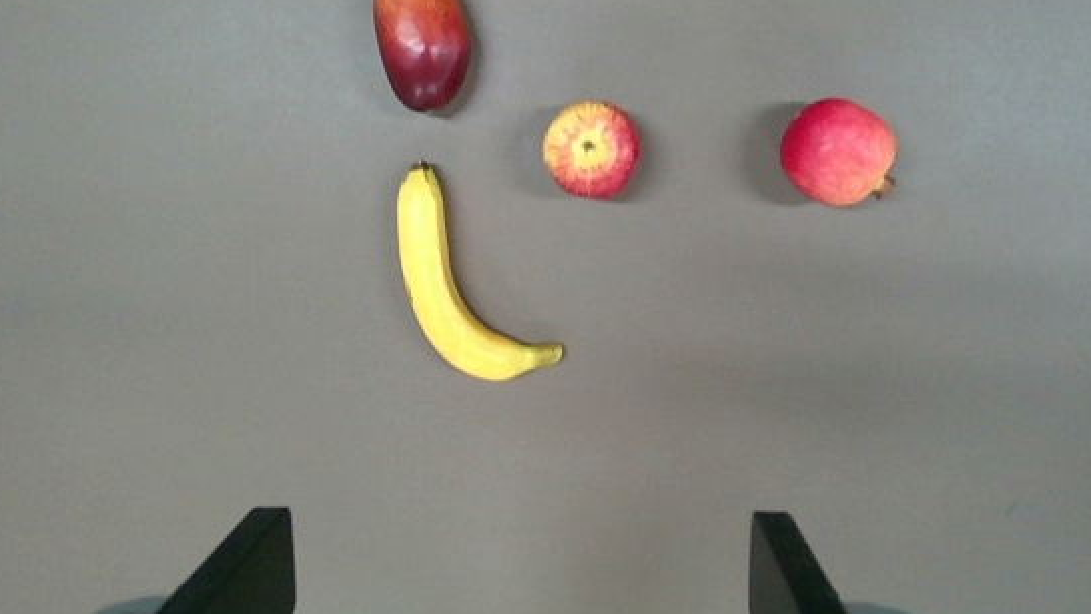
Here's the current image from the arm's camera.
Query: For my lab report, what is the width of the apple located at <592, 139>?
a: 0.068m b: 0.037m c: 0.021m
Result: a
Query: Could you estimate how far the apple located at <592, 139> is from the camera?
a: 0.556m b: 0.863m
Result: a
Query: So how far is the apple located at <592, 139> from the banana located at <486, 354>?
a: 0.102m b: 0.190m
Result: b
